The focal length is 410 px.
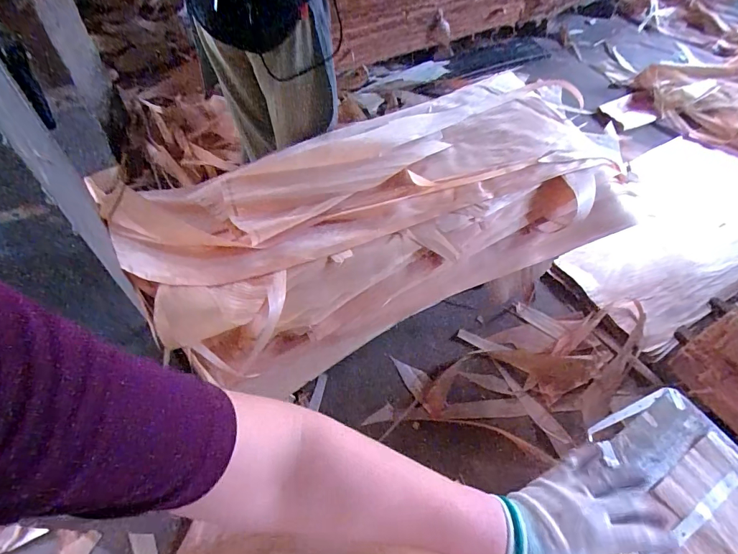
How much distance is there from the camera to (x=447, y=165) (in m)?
1.08

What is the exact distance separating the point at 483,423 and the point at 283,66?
45.03 inches

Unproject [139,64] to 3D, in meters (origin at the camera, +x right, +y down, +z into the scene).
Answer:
(-0.894, -0.829, 1.600)

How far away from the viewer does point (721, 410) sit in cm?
107.6

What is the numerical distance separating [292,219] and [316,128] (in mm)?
512

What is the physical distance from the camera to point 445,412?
127.1cm

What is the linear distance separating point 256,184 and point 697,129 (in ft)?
8.10

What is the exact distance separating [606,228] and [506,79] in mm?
578

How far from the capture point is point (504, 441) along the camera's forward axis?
48.35 inches

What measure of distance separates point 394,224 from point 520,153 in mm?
447

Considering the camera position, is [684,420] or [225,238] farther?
[225,238]

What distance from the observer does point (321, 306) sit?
0.84 meters

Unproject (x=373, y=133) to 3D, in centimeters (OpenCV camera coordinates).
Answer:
(1.2, -38.5, 109.8)

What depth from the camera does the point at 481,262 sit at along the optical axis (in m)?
1.05

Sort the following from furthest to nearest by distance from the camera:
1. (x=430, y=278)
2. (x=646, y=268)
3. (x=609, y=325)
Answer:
(x=646, y=268) → (x=609, y=325) → (x=430, y=278)

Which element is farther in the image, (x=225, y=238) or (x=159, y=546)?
(x=159, y=546)

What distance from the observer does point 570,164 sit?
1139mm

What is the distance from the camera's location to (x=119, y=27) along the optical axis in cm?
157.5

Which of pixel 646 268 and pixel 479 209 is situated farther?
pixel 646 268

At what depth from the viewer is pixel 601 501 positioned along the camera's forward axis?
1.249 feet

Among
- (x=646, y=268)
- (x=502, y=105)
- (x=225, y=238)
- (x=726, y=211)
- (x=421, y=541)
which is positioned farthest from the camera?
(x=726, y=211)

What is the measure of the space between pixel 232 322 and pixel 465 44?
2059mm

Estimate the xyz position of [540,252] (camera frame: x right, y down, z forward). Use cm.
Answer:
(46.8, -6.8, 112.4)
